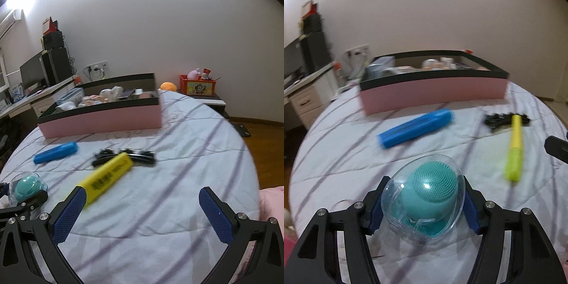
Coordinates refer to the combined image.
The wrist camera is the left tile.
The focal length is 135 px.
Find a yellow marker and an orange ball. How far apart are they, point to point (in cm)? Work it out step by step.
Yellow marker: pixel (109, 177), depth ≈ 15.6 cm
Orange ball: pixel (168, 86), depth ≈ 103.1 cm
Difference in the image plane ≈ 62.4 cm
Depth difference = 103.1 − 15.6 = 87.5 cm
Straight-line distance = √(difference in the image plane² + depth difference²) = √(62.4² + 87.5²) = 107.5 cm
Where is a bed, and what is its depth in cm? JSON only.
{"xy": [166, 197], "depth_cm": 13.8}
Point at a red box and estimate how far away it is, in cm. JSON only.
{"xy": [198, 87], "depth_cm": 106.3}
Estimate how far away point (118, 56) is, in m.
1.10
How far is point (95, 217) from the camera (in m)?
0.13
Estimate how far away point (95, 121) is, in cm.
23.7
